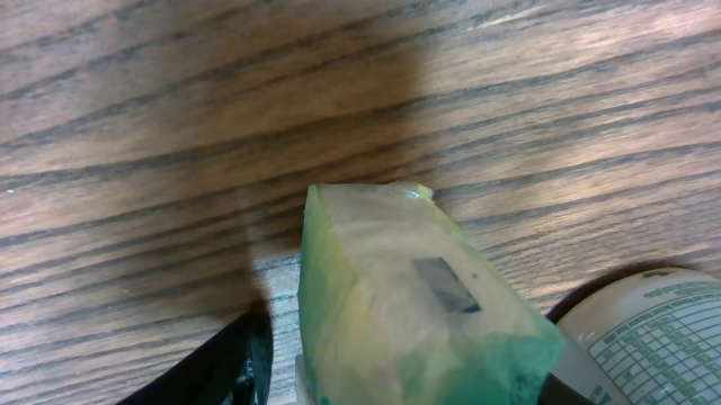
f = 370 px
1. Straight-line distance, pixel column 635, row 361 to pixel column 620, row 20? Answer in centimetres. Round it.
About 7 cm
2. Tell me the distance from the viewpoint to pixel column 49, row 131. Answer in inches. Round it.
About 3 in
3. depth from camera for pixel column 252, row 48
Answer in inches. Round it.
About 3 in
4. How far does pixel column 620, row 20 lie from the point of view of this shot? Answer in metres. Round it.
About 0.07 m
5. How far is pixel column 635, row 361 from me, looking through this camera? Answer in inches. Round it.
About 3 in
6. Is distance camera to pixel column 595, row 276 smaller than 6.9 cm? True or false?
False
